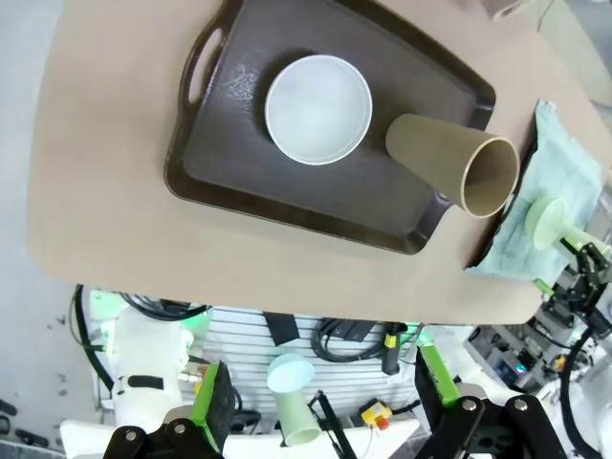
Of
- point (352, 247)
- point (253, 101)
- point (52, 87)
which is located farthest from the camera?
point (352, 247)

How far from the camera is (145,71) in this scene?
30.3 cm

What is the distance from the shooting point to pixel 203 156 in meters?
0.374

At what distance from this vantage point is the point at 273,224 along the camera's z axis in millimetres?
460

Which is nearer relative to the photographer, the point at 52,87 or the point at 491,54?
the point at 52,87

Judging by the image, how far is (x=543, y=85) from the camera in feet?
1.671

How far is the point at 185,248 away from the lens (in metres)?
0.425

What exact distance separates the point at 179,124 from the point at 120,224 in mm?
137

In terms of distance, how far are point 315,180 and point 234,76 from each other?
0.560 feet

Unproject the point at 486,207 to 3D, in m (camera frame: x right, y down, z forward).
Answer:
(0.203, -0.032, 0.342)

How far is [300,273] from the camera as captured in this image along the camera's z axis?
1.723 ft

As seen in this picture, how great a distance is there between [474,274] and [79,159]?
0.763 m

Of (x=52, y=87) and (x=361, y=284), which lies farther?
(x=361, y=284)

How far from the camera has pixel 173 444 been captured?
79 millimetres

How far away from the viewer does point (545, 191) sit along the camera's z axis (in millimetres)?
589

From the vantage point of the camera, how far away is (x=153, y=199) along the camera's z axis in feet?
1.231

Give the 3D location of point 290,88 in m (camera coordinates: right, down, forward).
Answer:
(-0.012, -0.165, 0.362)

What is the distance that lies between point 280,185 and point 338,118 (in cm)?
11.2

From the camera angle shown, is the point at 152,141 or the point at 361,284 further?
the point at 361,284

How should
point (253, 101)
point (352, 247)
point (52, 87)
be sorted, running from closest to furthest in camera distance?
point (52, 87)
point (253, 101)
point (352, 247)

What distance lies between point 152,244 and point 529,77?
677 millimetres

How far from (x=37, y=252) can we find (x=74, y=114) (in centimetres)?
17.7

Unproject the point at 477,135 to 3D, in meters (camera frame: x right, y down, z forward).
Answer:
(0.175, -0.100, 0.303)
